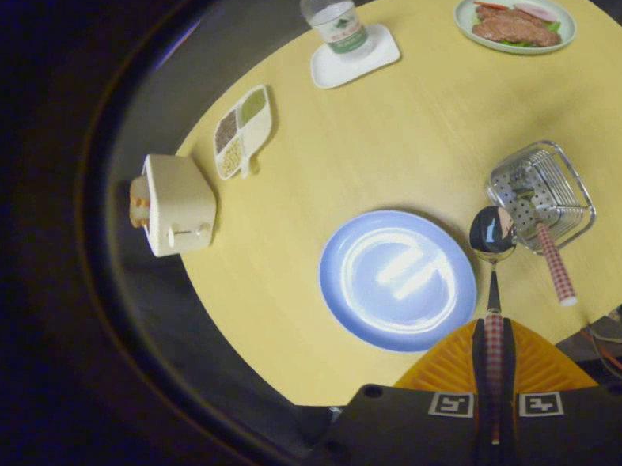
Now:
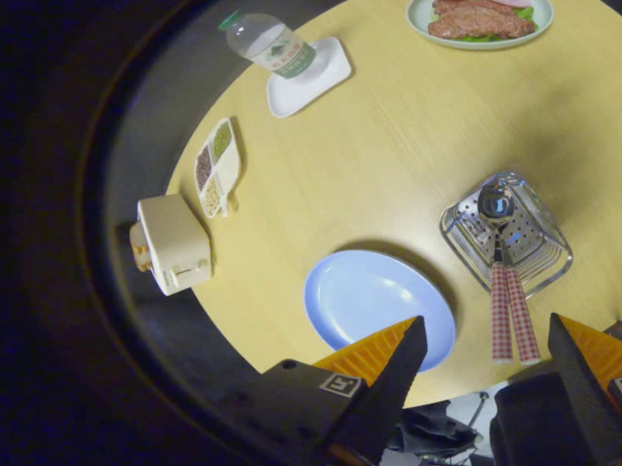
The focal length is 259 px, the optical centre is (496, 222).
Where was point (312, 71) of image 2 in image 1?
[359, 52]
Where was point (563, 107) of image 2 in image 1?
[580, 107]
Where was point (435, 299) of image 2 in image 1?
[457, 265]
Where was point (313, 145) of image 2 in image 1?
[354, 116]
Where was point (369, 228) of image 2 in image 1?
[401, 193]
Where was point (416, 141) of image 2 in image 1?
[454, 122]
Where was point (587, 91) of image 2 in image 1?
[600, 97]
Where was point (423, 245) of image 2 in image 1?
[452, 212]
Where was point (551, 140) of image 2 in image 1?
[569, 133]
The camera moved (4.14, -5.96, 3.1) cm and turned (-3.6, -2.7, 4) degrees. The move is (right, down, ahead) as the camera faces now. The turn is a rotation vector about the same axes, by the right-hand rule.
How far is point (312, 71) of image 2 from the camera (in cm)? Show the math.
Match in image 1: (359, 52)
Lens distortion: too large to triangulate
Depth: about 22.6 cm
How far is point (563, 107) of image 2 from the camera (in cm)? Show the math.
Match in image 1: (580, 107)
Lens distortion: too large to triangulate
Depth: about 28.7 cm
